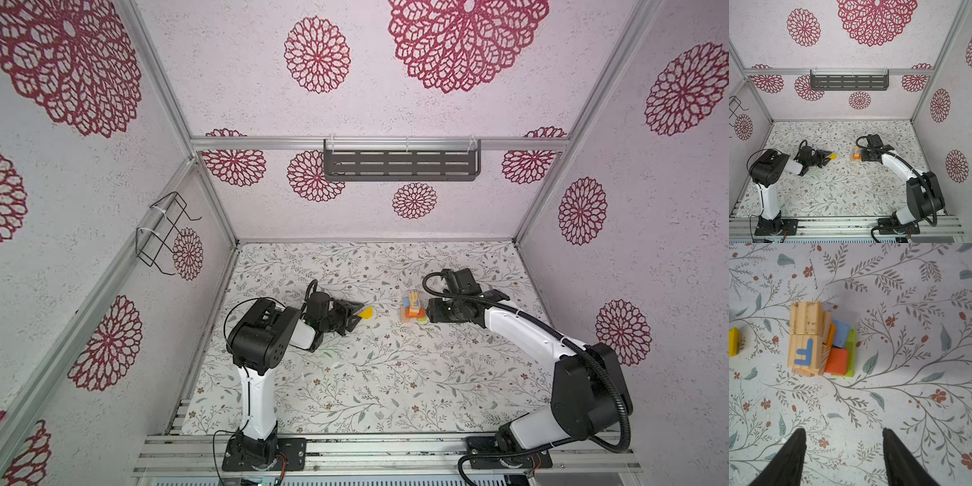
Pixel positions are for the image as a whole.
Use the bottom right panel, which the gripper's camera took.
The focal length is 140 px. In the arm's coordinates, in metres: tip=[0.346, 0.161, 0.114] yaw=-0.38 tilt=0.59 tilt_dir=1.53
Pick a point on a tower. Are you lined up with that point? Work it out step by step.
Tower: pixel (836, 356)
Going straight down, the gripper lands at: (859, 403)
Error right in the picture: about -0.023 m
Error up in the picture: about 0.058 m
Picture right, in the arm's axes = (cos(yaw), sin(yaw)) = (cos(-0.38), sin(-0.38)) = (0.929, -0.371)
Picture up, in the arm's axes = (-sin(yaw), cos(yaw)) = (0.371, 0.929)
Move = error right * picture right + error up * picture up = -0.023 * (0.929, -0.371) + 0.058 * (0.371, 0.929) = (0.000, 0.062) m
New position = tip + move = (0.346, 0.161) + (0.000, 0.062) = (0.346, 0.223) m
Length of the move = sqrt(0.000^2 + 0.062^2) = 0.062 m
Lined up (within 0.02 m)? 0.062 >= 0.02, so no
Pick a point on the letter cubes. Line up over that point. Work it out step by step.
Letter cubes: pixel (805, 337)
Going straight down, the gripper lands at: (859, 403)
Error right in the picture: about -0.040 m
Error up in the picture: about 0.071 m
Picture right, in the arm's axes = (cos(yaw), sin(yaw)) = (cos(-0.38), sin(-0.38)) = (0.929, -0.371)
Picture up, in the arm's axes = (-sin(yaw), cos(yaw)) = (0.371, 0.929)
Move = error right * picture right + error up * picture up = -0.040 * (0.929, -0.371) + 0.071 * (0.371, 0.929) = (-0.011, 0.081) m
New position = tip + move = (0.346, 0.161) + (-0.011, 0.081) = (0.335, 0.242) m
Length of the move = sqrt((-0.011)^2 + 0.081^2) = 0.082 m
Lined up before moving (within 0.02 m)? 0.082 >= 0.02, so no
